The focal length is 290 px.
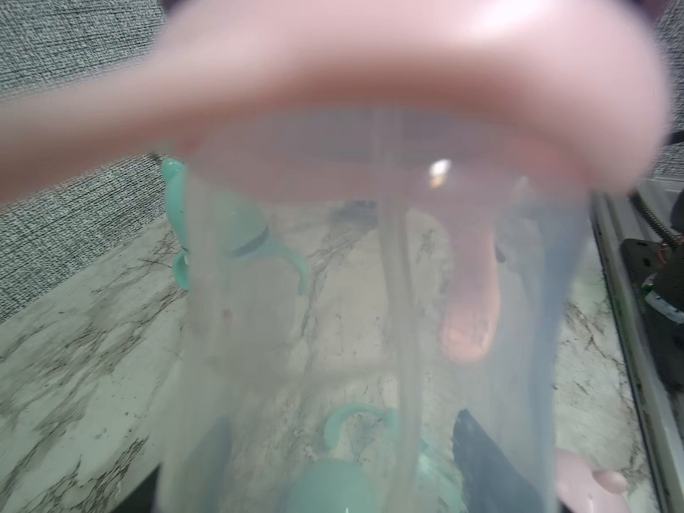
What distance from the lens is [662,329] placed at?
0.284 metres

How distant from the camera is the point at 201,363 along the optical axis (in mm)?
293

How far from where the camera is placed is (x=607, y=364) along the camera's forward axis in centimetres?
27.3

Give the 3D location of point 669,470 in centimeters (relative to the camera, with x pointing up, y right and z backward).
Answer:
(-14.5, 23.7, -20.9)

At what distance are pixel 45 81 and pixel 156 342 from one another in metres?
0.388

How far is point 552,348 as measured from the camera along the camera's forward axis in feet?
0.942

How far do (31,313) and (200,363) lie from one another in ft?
0.916

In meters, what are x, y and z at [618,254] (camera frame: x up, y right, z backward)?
(0.002, 0.339, -0.359)

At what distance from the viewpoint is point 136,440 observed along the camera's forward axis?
0.247m

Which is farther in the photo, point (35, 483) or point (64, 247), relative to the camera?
point (64, 247)

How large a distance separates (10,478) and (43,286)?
0.931 ft

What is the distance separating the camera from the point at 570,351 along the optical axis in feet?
0.930

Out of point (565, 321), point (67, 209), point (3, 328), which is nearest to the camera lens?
point (565, 321)

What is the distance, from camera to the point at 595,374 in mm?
266

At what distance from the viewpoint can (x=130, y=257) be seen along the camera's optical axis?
0.443m

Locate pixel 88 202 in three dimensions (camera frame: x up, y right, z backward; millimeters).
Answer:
(81, -413, -457)

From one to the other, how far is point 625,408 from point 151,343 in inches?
18.21

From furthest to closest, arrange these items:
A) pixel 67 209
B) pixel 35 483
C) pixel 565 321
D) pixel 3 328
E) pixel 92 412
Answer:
pixel 67 209 > pixel 3 328 > pixel 565 321 > pixel 92 412 > pixel 35 483

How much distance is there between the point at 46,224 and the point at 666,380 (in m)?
0.755

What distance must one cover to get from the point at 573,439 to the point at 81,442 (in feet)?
1.377

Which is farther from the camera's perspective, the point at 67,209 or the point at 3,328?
the point at 67,209

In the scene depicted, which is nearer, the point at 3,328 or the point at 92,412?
the point at 92,412

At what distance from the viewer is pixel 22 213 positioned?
1.287 feet
